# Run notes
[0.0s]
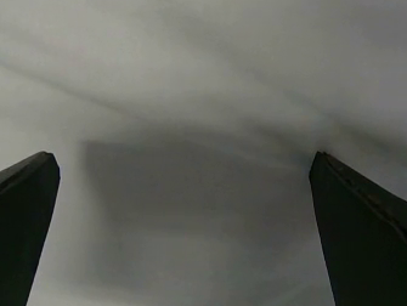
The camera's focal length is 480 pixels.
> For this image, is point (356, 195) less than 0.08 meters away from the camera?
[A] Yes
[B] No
B
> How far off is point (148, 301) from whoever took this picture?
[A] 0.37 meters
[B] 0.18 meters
B
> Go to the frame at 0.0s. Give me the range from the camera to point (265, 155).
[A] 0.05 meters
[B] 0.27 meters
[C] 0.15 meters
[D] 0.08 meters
C
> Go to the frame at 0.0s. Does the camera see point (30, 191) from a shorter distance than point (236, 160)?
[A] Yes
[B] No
A
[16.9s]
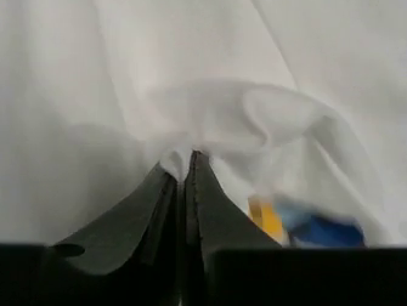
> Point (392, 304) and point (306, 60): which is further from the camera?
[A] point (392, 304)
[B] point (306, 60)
B
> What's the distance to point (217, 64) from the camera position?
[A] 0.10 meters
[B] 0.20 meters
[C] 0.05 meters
B
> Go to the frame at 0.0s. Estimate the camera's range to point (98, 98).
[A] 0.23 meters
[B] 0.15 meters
B
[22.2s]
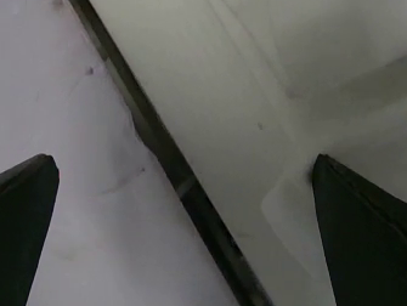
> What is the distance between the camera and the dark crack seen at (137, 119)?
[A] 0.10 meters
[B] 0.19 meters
B
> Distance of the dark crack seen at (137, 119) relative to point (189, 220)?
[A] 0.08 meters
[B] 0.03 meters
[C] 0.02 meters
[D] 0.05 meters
D
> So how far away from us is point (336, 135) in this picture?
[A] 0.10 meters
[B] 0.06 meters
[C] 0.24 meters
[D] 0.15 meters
D
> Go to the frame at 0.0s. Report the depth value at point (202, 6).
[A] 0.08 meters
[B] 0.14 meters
B
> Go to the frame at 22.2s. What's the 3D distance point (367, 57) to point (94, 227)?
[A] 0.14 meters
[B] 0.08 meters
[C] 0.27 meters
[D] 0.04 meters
A
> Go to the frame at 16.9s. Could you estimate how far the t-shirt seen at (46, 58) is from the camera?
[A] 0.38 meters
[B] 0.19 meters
B
